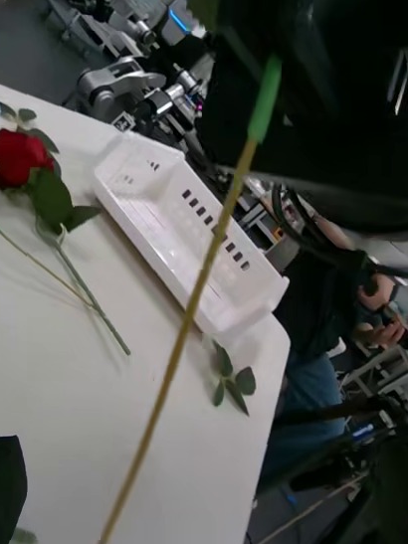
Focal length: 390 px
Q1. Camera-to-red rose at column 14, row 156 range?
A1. Somewhere near 43.6 cm.

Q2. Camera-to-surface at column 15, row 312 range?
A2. Somewhere near 36.4 cm.

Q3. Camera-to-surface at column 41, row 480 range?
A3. Somewhere near 28.5 cm.

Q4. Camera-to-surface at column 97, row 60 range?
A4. Somewhere near 500.8 cm.

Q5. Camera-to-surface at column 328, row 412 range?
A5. Somewhere near 129.2 cm.

